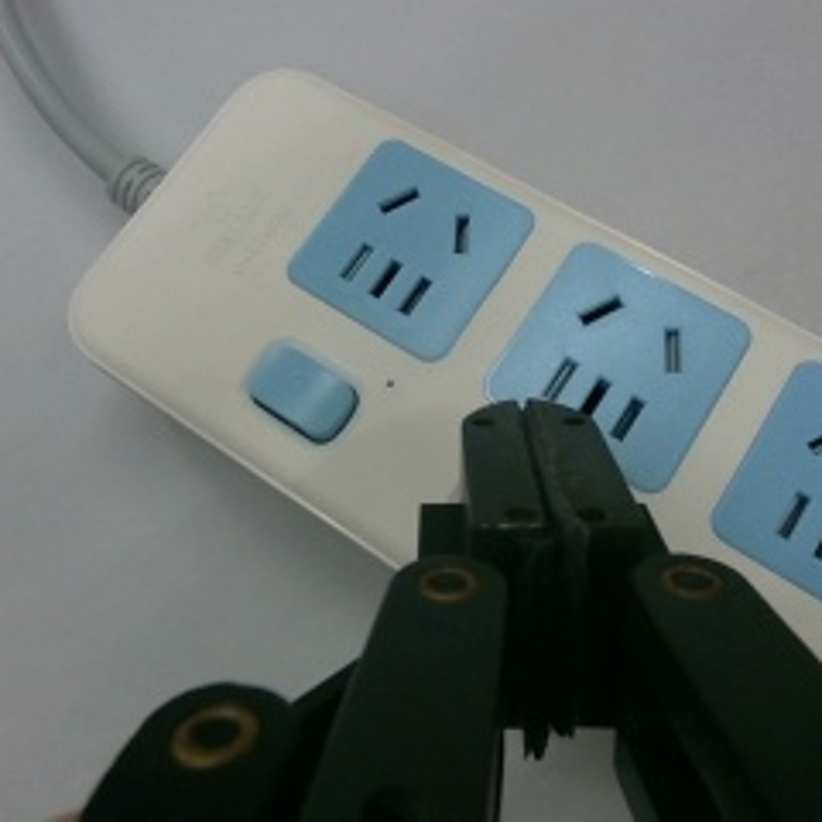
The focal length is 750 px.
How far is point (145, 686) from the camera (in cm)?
14.4
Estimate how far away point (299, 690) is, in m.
0.142
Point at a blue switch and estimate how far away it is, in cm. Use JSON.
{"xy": [299, 385], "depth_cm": 12.6}
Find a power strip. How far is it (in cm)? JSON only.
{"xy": [344, 289], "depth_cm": 13.2}
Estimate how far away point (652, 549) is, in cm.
7.7
